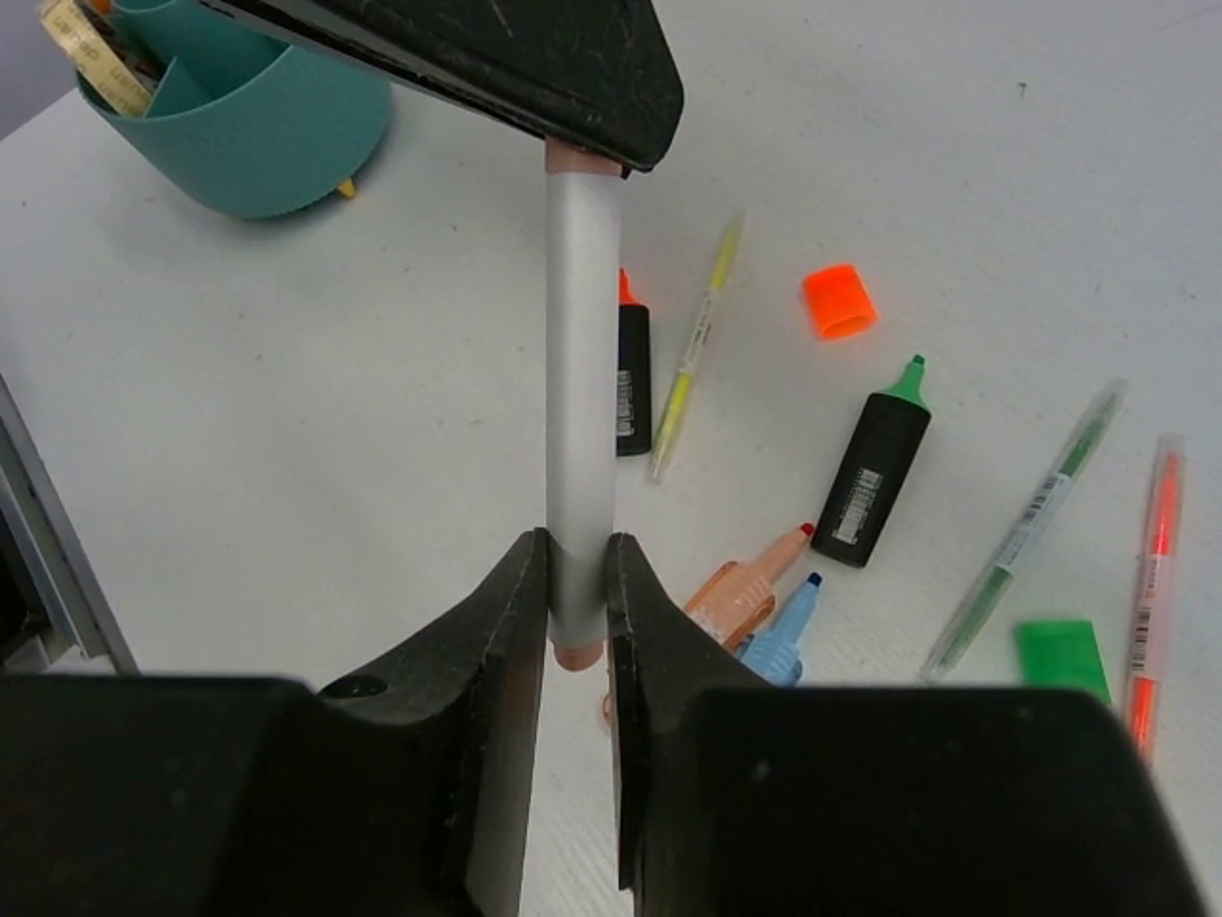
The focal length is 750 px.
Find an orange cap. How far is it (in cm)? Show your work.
Location: (837, 300)
Edge pixels: (825, 268), (852, 335)
Apparent size = √((852 − 825)² + (335 − 268)²) = 72 px
Real size ≈ 3.5 cm
Distance = focal length × real size / apparent size = 750 × 3.5 / 72 = 36.5 cm
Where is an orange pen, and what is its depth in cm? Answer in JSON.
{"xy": [1152, 619], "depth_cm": 27.6}
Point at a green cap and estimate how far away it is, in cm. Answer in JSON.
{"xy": [1058, 650], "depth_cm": 27.5}
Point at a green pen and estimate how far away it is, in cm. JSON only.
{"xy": [986, 593], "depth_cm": 29.5}
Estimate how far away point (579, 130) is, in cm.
10.9
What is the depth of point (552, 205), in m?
0.127
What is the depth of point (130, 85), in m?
0.365
